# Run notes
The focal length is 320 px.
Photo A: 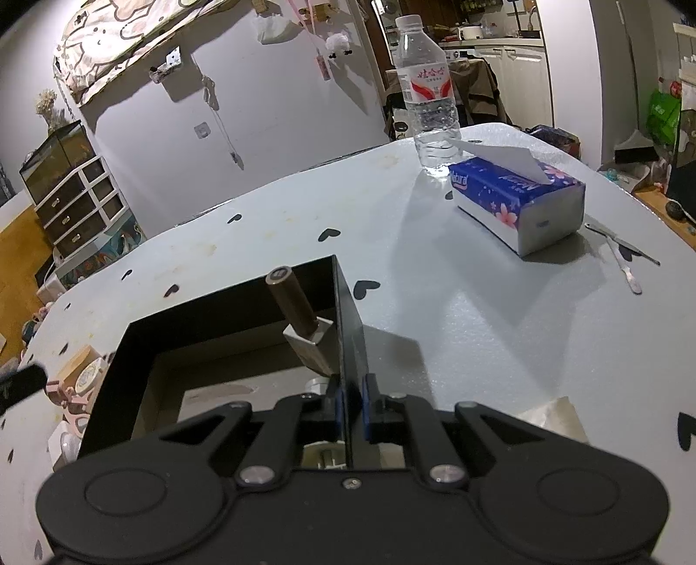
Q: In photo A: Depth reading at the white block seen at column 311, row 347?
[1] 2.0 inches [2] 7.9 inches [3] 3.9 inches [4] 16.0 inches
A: 2
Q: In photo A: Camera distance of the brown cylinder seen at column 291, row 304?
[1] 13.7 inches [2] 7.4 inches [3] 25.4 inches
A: 2
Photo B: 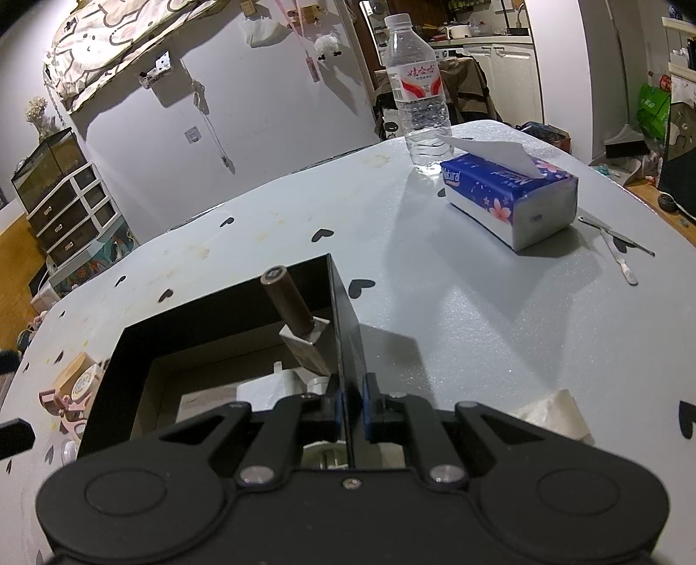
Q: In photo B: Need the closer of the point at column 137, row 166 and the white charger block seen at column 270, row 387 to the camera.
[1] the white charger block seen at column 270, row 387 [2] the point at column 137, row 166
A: 1
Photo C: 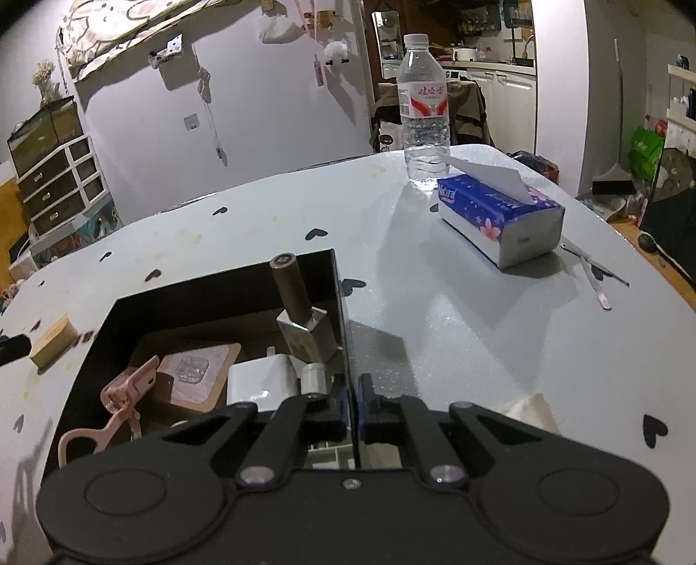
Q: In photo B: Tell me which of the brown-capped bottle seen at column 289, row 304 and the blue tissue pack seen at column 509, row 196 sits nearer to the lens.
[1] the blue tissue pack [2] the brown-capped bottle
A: 2
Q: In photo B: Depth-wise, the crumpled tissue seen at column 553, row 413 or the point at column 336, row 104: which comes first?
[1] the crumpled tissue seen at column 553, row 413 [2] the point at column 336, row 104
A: 1
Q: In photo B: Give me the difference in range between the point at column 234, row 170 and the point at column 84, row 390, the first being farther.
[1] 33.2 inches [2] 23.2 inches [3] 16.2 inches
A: 1
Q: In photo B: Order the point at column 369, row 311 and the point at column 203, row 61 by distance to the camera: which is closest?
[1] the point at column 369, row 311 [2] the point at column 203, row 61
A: 1
